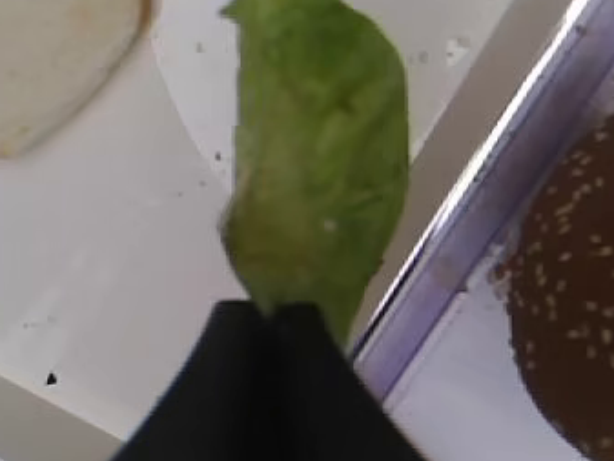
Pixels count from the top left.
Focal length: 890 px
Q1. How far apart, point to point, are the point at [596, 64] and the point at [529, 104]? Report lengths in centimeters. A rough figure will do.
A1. Around 2 cm

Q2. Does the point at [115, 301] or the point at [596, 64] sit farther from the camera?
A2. The point at [115, 301]

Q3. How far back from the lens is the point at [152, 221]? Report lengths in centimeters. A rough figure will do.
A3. Around 27 cm

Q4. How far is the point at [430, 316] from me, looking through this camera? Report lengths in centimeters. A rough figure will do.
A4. Around 28 cm

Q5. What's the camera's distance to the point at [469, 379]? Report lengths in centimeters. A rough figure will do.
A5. Around 28 cm

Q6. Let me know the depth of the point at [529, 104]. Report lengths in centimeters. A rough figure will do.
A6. Around 25 cm

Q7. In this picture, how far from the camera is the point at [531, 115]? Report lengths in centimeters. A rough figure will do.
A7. Around 25 cm

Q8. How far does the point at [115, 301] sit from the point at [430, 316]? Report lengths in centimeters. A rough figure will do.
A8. Around 10 cm

